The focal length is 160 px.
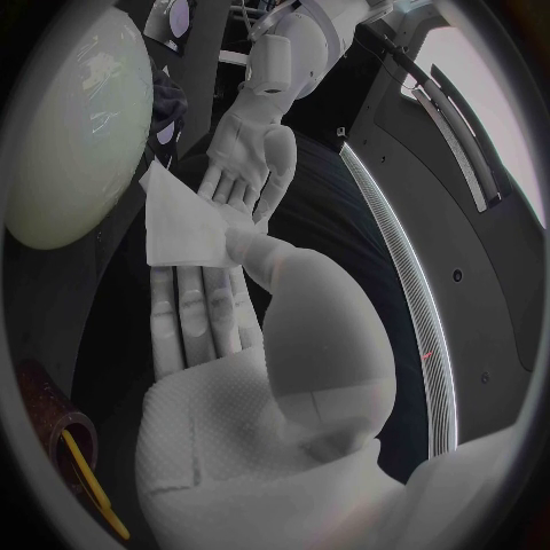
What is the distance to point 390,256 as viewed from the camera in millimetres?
1172

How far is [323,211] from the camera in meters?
1.091

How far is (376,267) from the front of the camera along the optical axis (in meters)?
1.021

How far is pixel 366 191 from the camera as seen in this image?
1.532 m

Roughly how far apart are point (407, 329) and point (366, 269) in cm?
50.9

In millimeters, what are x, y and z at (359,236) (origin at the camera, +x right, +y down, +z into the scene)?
(713, -246, 1115)

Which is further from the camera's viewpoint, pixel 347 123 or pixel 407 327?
pixel 347 123

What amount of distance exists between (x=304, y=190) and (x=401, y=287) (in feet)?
3.424

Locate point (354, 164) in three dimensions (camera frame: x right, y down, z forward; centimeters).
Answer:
(117.4, -123.7, 177.1)

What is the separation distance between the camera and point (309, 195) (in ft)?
3.707

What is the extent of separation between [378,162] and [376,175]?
15.2 centimetres

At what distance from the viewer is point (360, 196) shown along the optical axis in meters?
1.523

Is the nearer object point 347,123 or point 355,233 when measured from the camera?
point 355,233

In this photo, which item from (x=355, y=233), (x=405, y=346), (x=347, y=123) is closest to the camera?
(x=405, y=346)

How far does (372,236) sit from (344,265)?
1.958 ft

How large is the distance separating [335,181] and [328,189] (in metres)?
0.265

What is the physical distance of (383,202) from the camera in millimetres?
1300

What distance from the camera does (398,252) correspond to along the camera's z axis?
109.8 centimetres

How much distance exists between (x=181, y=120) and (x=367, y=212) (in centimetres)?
167.3

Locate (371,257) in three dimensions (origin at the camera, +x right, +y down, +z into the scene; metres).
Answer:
(0.791, -0.109, 1.058)

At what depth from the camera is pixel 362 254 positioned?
3.364ft

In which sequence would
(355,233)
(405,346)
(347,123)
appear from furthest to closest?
1. (347,123)
2. (355,233)
3. (405,346)

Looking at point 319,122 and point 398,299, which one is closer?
point 398,299
